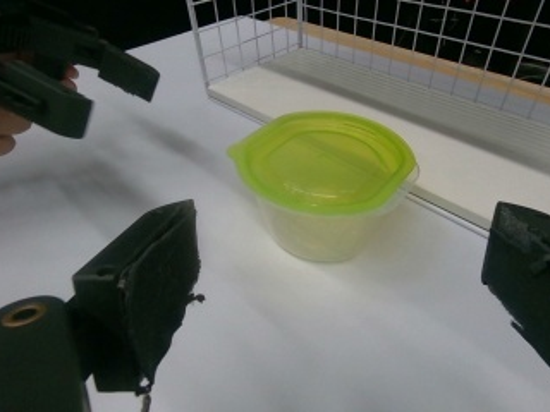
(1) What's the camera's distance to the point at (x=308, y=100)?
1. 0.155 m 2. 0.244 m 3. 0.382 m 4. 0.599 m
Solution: 3
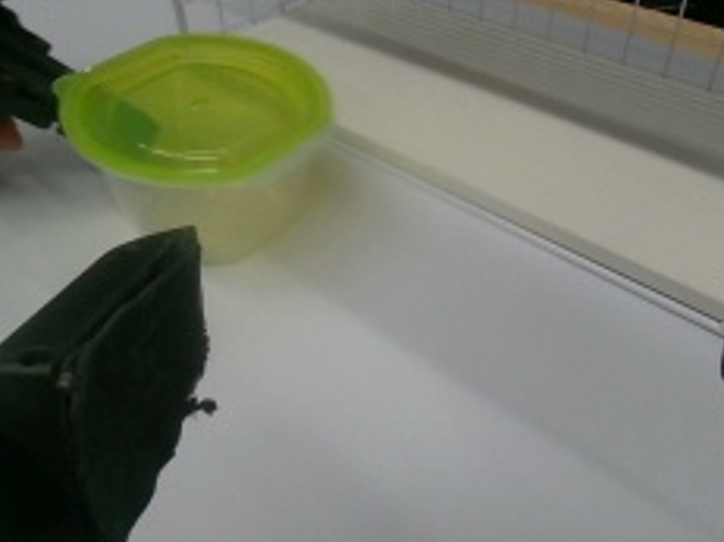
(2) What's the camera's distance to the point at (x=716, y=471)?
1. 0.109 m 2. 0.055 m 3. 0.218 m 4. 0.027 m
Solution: 3
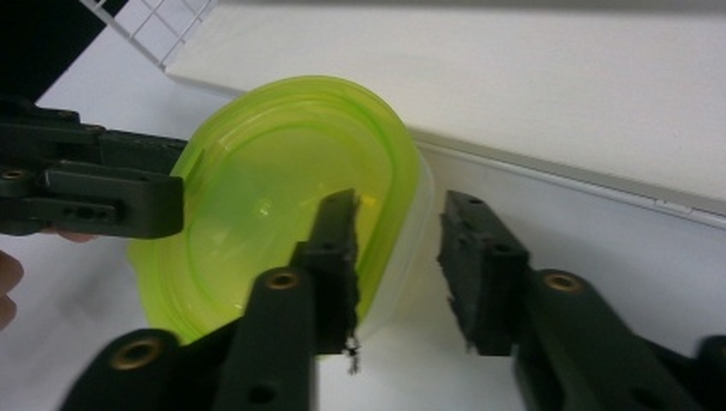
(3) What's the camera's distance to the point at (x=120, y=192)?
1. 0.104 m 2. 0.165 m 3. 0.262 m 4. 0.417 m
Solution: 1
